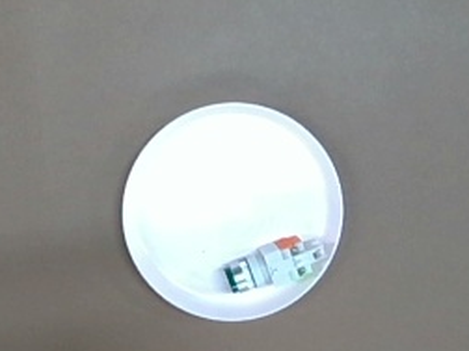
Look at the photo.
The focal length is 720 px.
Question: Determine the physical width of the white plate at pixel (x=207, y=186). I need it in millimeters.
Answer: 189

